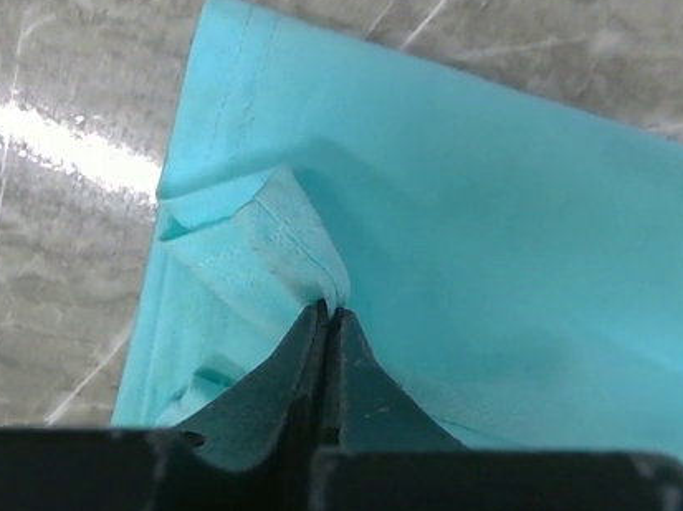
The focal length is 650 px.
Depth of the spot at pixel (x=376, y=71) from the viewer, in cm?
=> 17.5 cm.
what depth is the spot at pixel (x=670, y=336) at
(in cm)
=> 20.4 cm.
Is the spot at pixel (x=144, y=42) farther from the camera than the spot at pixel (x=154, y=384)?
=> No.
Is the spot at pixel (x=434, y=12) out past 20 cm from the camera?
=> No.
